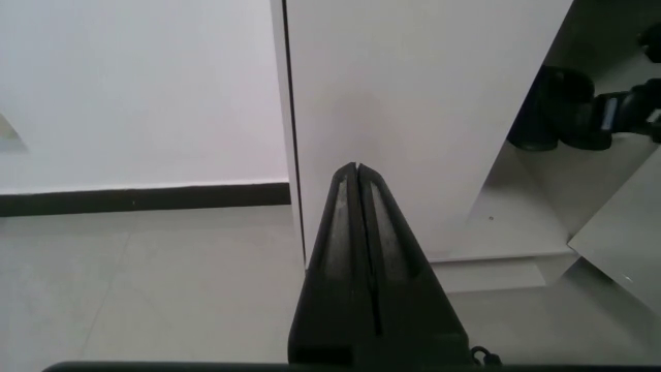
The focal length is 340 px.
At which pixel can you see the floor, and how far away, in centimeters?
(134, 279), 59.4 centimeters

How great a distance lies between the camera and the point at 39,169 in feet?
1.977

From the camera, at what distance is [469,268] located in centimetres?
60.6

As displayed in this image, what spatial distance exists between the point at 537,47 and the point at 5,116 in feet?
2.413

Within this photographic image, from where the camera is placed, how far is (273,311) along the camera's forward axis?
56.3cm

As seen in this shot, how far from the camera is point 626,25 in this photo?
42.0 centimetres

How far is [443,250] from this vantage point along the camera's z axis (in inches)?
18.79

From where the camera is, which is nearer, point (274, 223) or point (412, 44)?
point (412, 44)

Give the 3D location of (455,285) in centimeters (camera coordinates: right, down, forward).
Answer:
(22.9, 17.1, 59.8)

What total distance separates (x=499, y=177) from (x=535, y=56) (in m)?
0.355

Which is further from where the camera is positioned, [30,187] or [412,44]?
[30,187]

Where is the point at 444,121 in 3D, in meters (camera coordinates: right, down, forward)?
(0.108, -0.065, 0.311)

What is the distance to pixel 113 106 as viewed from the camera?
530mm

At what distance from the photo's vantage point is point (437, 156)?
0.343m

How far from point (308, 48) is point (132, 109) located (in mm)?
416

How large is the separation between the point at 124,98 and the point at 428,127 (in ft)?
1.553

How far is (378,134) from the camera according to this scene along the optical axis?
31.6 centimetres
